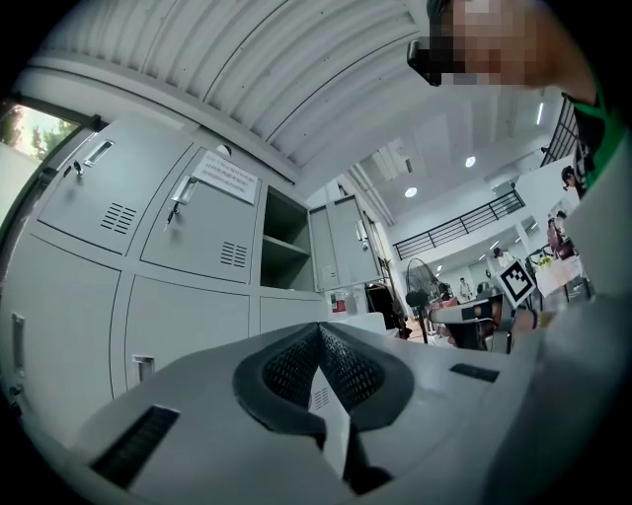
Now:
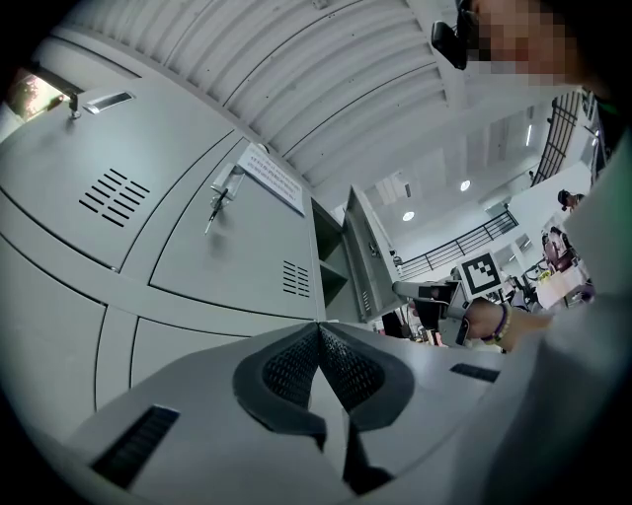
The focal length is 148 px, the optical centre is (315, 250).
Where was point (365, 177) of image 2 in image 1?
[353, 154]
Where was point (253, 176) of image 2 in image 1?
[204, 181]
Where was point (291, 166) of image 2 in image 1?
[275, 149]
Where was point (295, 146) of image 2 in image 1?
[277, 129]
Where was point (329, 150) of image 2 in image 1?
[312, 130]
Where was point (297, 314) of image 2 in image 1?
[231, 278]
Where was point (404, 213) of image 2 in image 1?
[406, 189]
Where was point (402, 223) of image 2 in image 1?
[405, 199]
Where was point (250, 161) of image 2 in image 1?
[204, 168]
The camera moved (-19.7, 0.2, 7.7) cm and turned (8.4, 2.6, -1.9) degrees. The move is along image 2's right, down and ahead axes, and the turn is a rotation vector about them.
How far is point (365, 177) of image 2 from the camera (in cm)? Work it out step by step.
In image 1: (353, 154)
Lens distortion: too large to triangulate
Depth by eye ≈ 134.7 cm
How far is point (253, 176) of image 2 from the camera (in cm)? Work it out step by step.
In image 1: (204, 181)
Lens distortion: too large to triangulate
Depth by eye ≈ 28.8 cm
